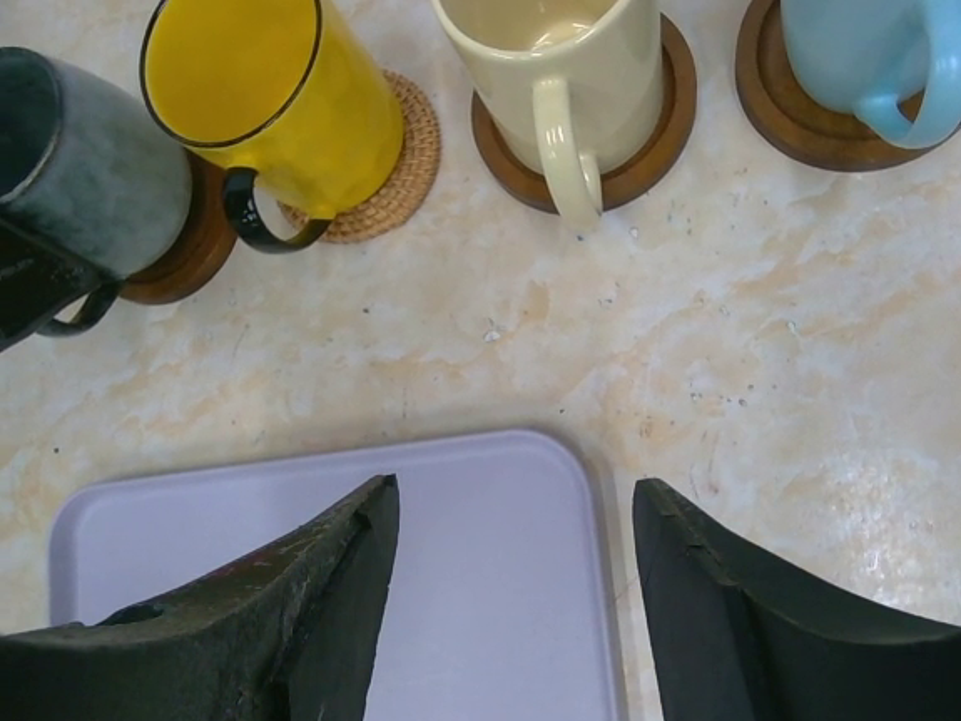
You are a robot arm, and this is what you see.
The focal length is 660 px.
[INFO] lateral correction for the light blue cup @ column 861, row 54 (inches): right: 5
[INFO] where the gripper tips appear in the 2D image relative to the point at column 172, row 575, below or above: above
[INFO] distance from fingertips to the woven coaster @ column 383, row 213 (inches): 9
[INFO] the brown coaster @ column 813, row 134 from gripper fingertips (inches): 9
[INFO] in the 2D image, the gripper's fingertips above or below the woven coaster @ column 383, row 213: below
